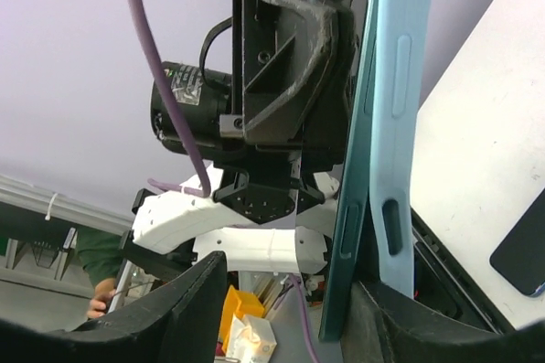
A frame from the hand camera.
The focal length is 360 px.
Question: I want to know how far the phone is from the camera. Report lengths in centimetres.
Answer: 37.6 cm

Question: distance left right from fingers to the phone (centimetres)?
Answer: 27.4 cm right

